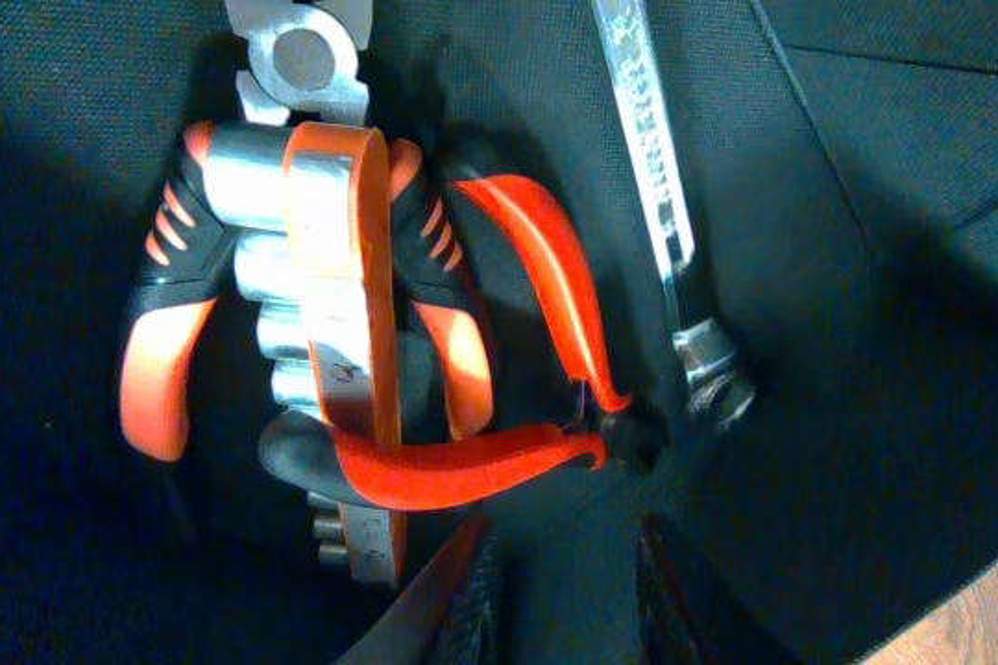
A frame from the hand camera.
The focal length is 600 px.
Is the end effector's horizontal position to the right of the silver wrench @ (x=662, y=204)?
nope
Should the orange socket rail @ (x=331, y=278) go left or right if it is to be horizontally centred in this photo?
right
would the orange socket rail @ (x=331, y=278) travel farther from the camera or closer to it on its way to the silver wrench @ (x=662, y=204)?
farther
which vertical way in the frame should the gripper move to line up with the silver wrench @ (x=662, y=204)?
up
